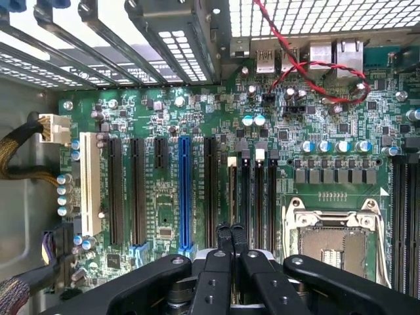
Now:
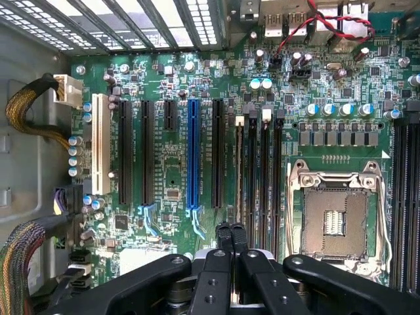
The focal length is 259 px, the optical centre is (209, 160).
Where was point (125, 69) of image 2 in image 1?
[114, 105]
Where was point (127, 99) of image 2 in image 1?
[116, 135]
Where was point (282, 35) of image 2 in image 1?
[275, 71]
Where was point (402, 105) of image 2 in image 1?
[401, 140]
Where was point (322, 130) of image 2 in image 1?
[318, 167]
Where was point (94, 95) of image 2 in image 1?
[81, 133]
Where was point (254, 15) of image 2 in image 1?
[245, 53]
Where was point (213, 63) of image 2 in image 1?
[204, 98]
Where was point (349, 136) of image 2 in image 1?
[346, 174]
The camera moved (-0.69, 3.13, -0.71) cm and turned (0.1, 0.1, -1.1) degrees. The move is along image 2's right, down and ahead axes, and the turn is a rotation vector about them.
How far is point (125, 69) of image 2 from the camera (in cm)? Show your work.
Same point in image 1: (114, 105)
Lens distortion: small
Corrected for the turn = (114, 105) rotated by (-0.1, -0.1, 1.1) degrees = (115, 104)
Shift in y = 104 - 69 = 35 px
Pixels from centre = 104 - 160 = -56 px
Depth = (focal length * move down - pixels from centre * move ahead) / shift = (259 * 3.13 - (-56) * (-0.71)) / 35 = (810.67 - 39.76) / 35 = 770.91 / 35 = 22.0 cm
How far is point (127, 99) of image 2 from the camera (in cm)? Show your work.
Same point in image 1: (116, 135)
Lens distortion: small
Corrected for the turn = (116, 135) rotated by (-0.1, -0.1, 1.1) degrees = (116, 134)
Shift in y = 134 - 99 = 35 px
Pixels from centre = 134 - 160 = -26 px
Depth = (focal length * move down - pixels from centre * move ahead) / shift = (259 * 3.13 - (-26) * (-0.71)) / 35 = (810.67 - 18.46) / 35 = 792.21 / 35 = 22.6 cm
